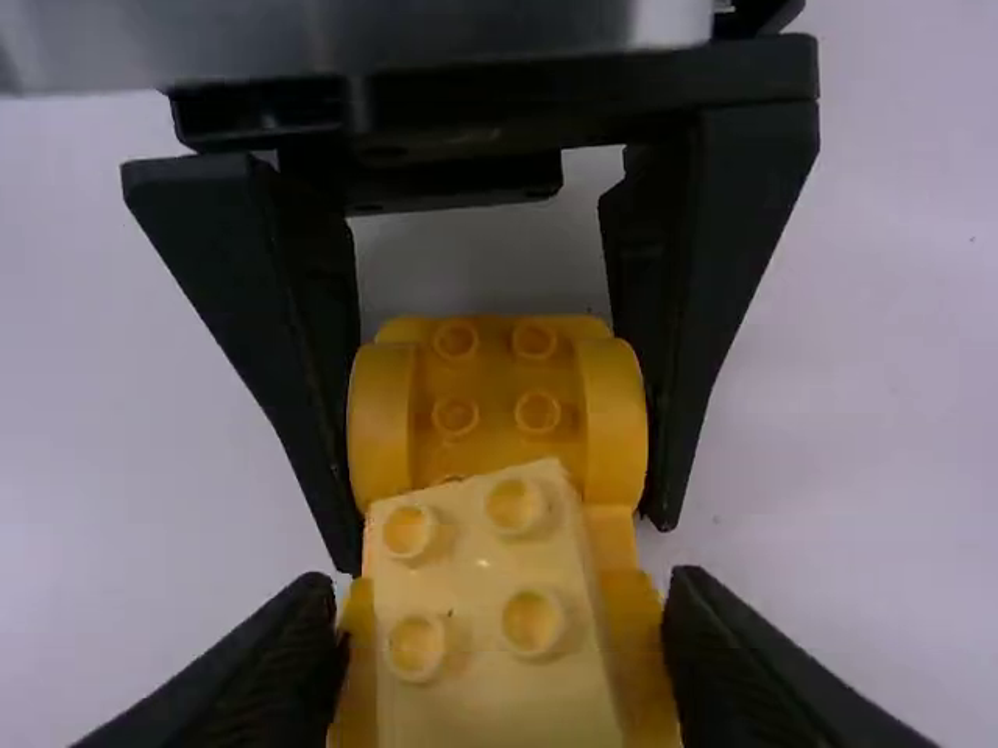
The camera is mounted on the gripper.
Q: Am I, at my fingertips, closer than 1.5 cm to the yellow plastic block at column 456, row 398?
A. No
B. Yes
A: A
